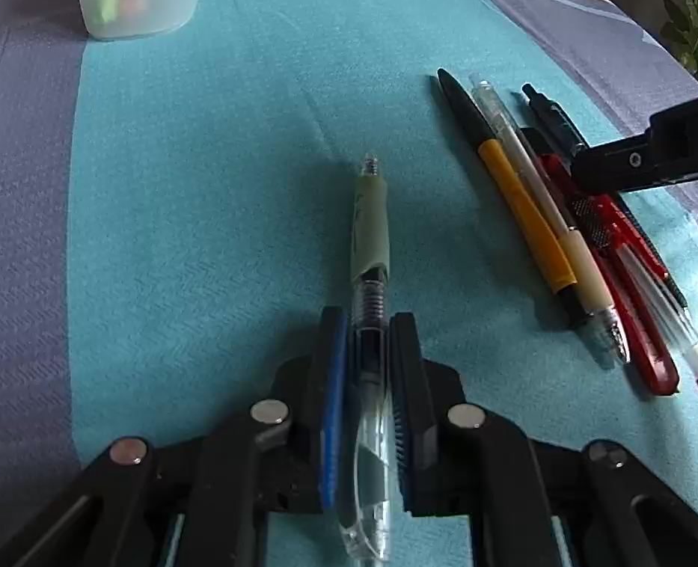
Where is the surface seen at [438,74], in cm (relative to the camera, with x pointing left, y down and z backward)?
(-4.2, -9.6, -19.5)

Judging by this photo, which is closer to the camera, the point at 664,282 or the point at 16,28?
the point at 664,282

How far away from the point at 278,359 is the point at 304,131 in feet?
0.303

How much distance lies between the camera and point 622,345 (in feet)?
0.434

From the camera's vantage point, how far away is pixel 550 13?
10.20 inches

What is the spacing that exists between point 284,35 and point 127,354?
0.560ft

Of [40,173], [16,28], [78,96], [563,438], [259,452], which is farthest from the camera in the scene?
[16,28]

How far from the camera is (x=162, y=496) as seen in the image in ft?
0.238

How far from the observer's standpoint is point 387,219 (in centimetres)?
14.8

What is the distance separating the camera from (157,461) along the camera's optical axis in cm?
7.7

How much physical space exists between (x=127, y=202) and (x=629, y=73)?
0.295m

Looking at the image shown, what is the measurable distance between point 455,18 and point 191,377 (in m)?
0.240

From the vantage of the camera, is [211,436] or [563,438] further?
[563,438]

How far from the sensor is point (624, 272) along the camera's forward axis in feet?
0.469

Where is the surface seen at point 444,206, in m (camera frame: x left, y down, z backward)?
(-0.034, -0.027, -0.160)

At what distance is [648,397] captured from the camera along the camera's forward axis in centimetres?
12.9

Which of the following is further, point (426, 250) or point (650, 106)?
point (650, 106)

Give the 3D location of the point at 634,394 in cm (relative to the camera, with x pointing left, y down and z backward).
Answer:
(-9.4, 4.1, -13.0)

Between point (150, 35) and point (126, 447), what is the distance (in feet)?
0.680

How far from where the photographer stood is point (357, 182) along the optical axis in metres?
0.156

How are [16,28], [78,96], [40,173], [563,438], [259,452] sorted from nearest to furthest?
[259,452] < [563,438] < [40,173] < [78,96] < [16,28]

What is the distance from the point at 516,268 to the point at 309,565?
0.113 meters

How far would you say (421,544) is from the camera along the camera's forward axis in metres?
0.105
